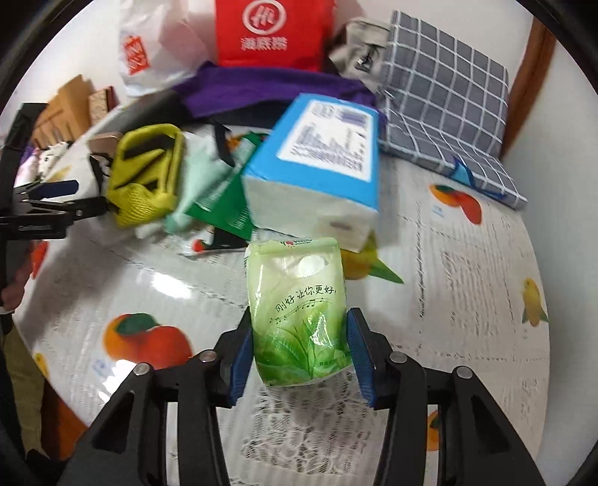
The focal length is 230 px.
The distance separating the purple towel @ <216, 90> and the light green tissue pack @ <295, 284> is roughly 43.2 centimetres.
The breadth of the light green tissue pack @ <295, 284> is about 4.3 centimetres.
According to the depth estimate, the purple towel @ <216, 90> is 33.4 centimetres from the camera.
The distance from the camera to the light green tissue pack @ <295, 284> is 10.3 centimetres.
